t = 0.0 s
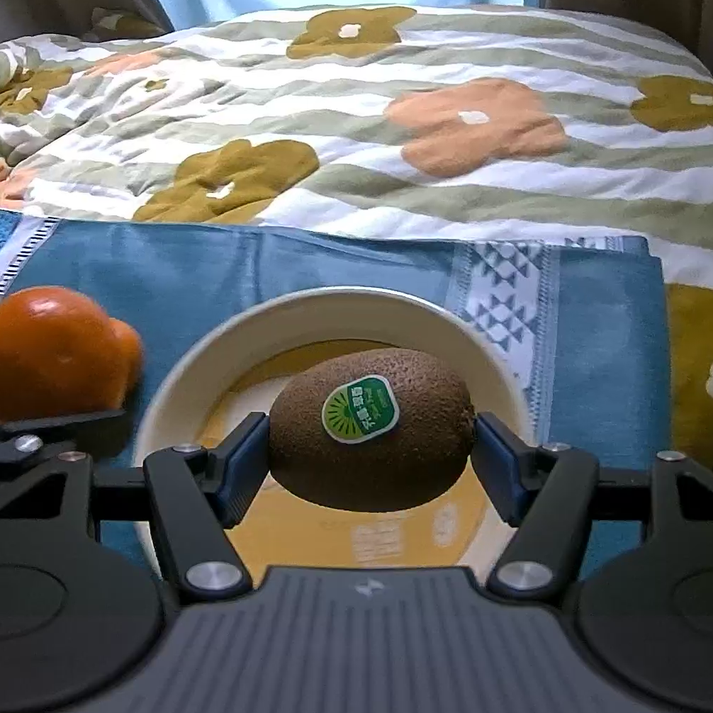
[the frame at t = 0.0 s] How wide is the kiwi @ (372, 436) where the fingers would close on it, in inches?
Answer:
2.0 in
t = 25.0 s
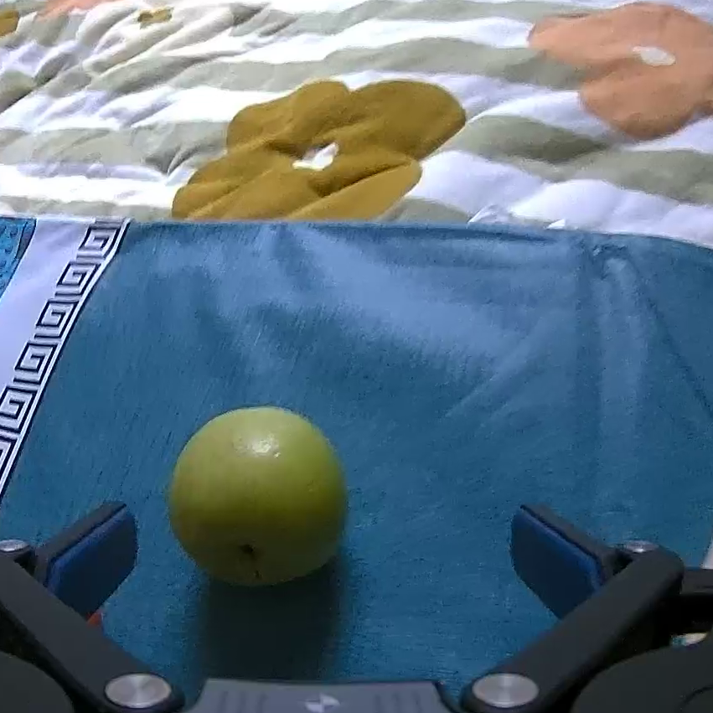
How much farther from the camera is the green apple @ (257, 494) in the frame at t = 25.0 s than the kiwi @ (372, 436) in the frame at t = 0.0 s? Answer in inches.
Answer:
1.8 in
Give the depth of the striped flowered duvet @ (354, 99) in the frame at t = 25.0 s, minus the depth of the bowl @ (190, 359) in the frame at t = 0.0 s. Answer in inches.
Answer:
13.1 in
